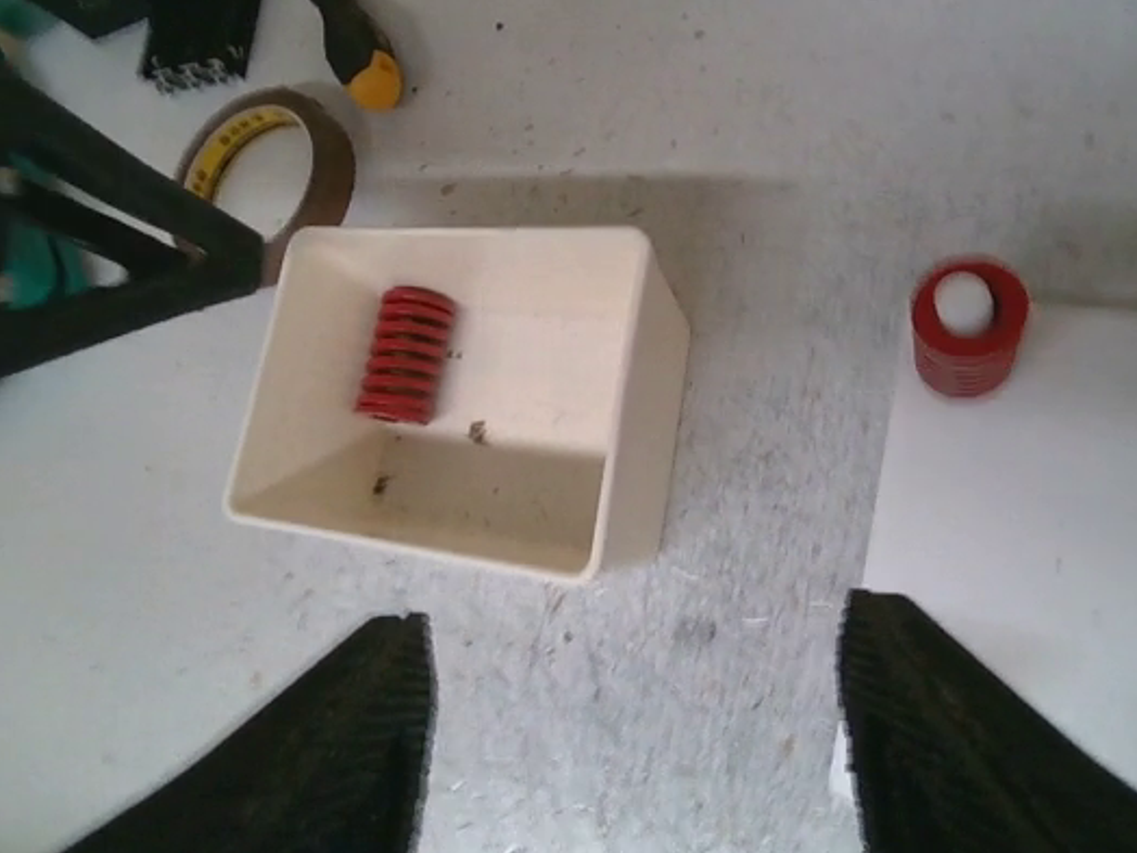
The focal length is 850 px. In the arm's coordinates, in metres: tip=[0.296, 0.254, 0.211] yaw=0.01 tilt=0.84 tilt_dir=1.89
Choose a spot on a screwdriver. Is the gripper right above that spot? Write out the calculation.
Screwdriver: pixel (363, 61)
Spot straight below the gripper: (831, 637)
Gap right in the picture ≈ -0.185 m
Gap up in the picture ≈ 0.252 m
Picture right, in the arm's axes = (cos(yaw), sin(yaw)) = (cos(0.01), sin(0.01)) = (1.000, 0.010)
Picture up, in the arm's axes = (-sin(yaw), cos(yaw)) = (-0.010, 1.000)
Move = gap right × picture right + gap up × picture up = -0.185 × (1.000, 0.010) + 0.252 × (-0.010, 1.000) = (-0.188, 0.250) m
New position = tip + move = (0.296, 0.254) + (-0.188, 0.250) = (0.108, 0.504) m
Distance to move = √((-0.188)² + 0.250²) = 0.313 m
Lined up (within 0.02 m)? 0.313 ≥ 0.02, so no
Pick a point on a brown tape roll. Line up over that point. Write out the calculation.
Brown tape roll: pixel (276, 107)
Spot straight below the gripper: (831, 637)
Gap right in the picture ≈ -0.243 m
Gap up in the picture ≈ 0.247 m
Picture right, in the arm's axes = (cos(yaw), sin(yaw)) = (cos(0.01), sin(0.01)) = (1.000, 0.010)
Picture up, in the arm's axes = (-sin(yaw), cos(yaw)) = (-0.010, 1.000)
Move = gap right × picture right + gap up × picture up = -0.243 × (1.000, 0.010) + 0.247 × (-0.010, 1.000) = (-0.245, 0.245) m
New position = tip + move = (0.296, 0.254) + (-0.245, 0.245) = (0.051, 0.499) m
Distance to move = √((-0.245)² + 0.245²) = 0.346 m
Lined up before moving (within 0.02 m)? 0.346 ≥ 0.02, so no
